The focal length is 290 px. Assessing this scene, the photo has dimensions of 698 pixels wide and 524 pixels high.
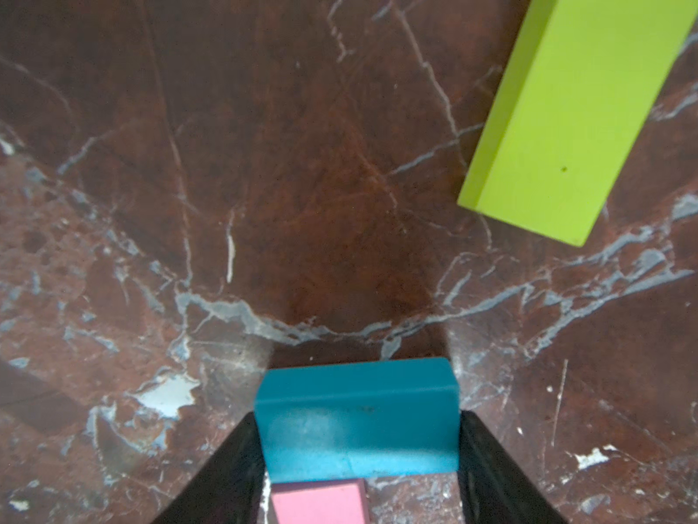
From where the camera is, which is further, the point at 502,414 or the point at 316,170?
the point at 502,414

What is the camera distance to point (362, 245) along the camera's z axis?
0.087 metres

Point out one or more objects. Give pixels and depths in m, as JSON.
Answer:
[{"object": "blue block", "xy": [355, 409], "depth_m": 0.084}, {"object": "lime block", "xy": [580, 118], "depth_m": 0.063}]

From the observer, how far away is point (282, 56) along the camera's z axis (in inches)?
2.92

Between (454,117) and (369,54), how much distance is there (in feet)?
0.087

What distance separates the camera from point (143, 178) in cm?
8.3

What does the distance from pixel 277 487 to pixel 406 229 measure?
0.086 m

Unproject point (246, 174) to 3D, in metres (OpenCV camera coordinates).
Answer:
(-0.028, -0.023, 0.082)

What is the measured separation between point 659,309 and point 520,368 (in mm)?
48

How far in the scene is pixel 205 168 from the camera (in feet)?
0.269

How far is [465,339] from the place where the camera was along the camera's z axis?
0.095 m

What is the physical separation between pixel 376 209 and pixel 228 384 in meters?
0.073

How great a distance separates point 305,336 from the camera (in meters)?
0.096

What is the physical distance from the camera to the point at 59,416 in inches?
4.16

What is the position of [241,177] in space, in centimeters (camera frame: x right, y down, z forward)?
(-2.9, -2.2, 8.2)

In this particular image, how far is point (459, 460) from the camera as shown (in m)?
0.087

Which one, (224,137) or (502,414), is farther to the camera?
(502,414)
